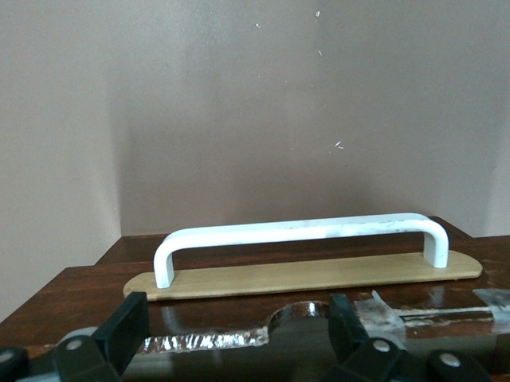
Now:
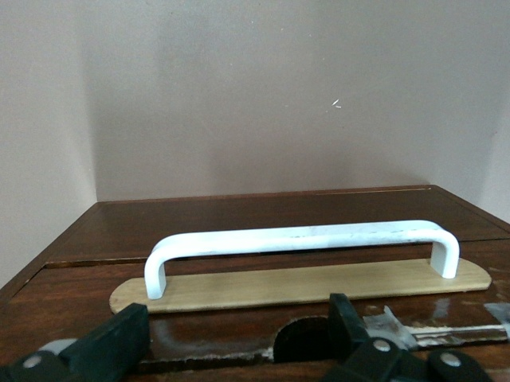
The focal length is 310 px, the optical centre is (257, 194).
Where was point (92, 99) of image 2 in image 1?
[119, 147]
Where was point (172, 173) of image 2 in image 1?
[189, 210]
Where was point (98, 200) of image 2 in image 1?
[122, 234]
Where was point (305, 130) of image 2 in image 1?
[310, 170]
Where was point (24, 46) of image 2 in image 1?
[63, 105]
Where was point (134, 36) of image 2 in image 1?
[155, 92]
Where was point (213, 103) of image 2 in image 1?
[225, 147]
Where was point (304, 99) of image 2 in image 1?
[308, 141]
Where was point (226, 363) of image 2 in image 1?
moved
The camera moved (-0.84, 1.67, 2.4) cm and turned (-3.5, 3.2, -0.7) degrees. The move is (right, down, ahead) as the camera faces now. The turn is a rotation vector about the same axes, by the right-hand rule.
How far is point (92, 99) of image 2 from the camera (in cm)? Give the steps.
Same point in image 1: (119, 147)
Lens distortion: small
With the camera's turn undone = (119, 147) rotated by (3.5, -3.2, 0.7) degrees = (97, 124)
Parallax in y = 124 - 99 = 25 px
Pixels from centre = 124 - 194 = -70 px
Depth = (focal length × move down - pixels from centre × move ahead) / parallax = (310 × 1.67 - (-70) × 2.4) / 25 = (517.7 - (-168)) / 25 = 685.7 / 25 = 27.4 cm
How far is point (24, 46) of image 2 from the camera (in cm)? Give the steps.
Same point in image 1: (63, 105)
Lens distortion: small
With the camera's turn undone = (63, 105) rotated by (3.5, -3.2, 0.7) degrees = (35, 78)
Parallax in y = 78 - 46 = 32 px
Pixels from centre = 78 - 194 = -116 px
Depth = (focal length × move down - pixels from centre × move ahead) / parallax = (310 × 1.67 - (-116) × 2.4) / 32 = (517.7 - (-278.4)) / 32 = 796.1 / 32 = 24.9 cm
